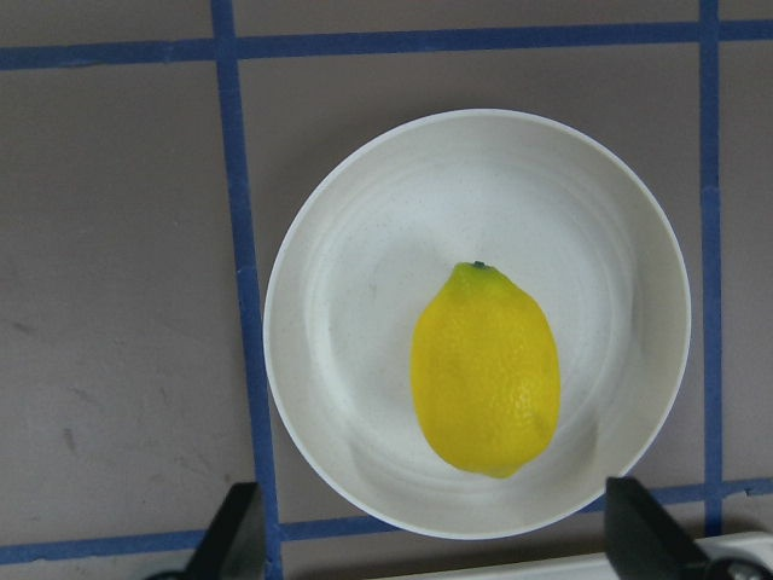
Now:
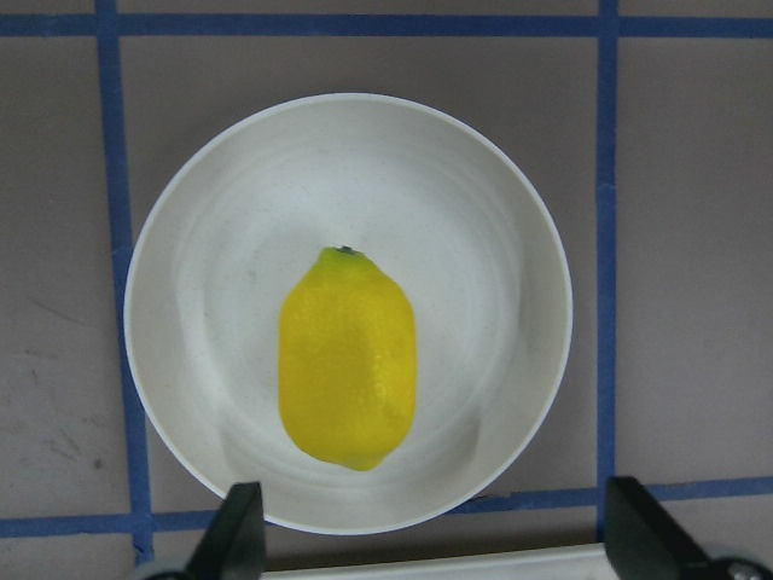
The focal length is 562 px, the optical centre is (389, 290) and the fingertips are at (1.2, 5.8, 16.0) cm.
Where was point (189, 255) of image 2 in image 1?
[314, 272]
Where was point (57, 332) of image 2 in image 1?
[184, 351]
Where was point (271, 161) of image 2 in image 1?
[390, 177]
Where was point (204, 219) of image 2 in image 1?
[328, 236]
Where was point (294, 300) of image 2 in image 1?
[435, 317]
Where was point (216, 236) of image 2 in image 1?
[339, 252]
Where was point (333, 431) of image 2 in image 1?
[486, 444]
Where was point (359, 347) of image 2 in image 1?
[512, 364]
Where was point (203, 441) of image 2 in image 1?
[334, 452]
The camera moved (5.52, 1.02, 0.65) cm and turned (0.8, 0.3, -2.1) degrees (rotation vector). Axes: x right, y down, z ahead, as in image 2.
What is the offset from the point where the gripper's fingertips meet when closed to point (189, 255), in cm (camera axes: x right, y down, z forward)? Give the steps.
In image 1: (314, 272)
Lens distortion: small
With the camera's turn undone = (314, 272) rotated by (-0.8, -0.3, 2.1) degrees = (312, 277)
Parallax in x = 312 - 189 = 123 px
Pixels from centre = 312 - 389 = -77 px
Depth = (focal length · move right - pixels from centre · move ahead) / parallax = (562 · 5.52 - (-77) · 0.65) / 123 = (3102.24 - (-50.05)) / 123 = 3152.29 / 123 = 25.6 cm
Right of the camera = (x - centre x) · depth / focal length = (189 - 389) · 25.6 / 562 = -9.1 cm
Down from the camera = (y - centre y) · depth / focal length = (255 - 290) · 25.6 / 562 = -1.6 cm
From the fingertips = (right, down, depth) - fingertips = (-9.1, -1.6, 25.6) - (1.2, 5.8, 16.0) = (-10.3, -7.4, 9.6) cm
Would closing now pinch that exact spot? no
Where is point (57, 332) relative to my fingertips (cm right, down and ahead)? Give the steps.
In image 1: (184, 351)
Lens distortion: small
With the camera's turn undone = (184, 351) rotated by (-0.8, -0.3, 2.1) degrees = (178, 351)
Parallax in x = 178 - 57 = 121 px
Pixels from centre = 178 - 389 = -211 px
Depth = (focal length · move right - pixels from centre · move ahead) / parallax = (562 · 5.52 - (-211) · 0.65) / 121 = (3102.24 - (-137.15)) / 121 = 3239.39 / 121 = 26.8 cm
Right of the camera = (x - centre x) · depth / focal length = (57 - 389) · 26.8 / 562 = -15.8 cm
Down from the camera = (y - centre y) · depth / focal length = (332 - 290) · 26.8 / 562 = 2.0 cm
From the fingertips = (right, down, depth) - fingertips = (-15.8, 2.0, 26.8) - (1.2, 5.8, 16.0) = (-17.0, -3.8, 10.8) cm
Would closing now pinch that exact spot? no
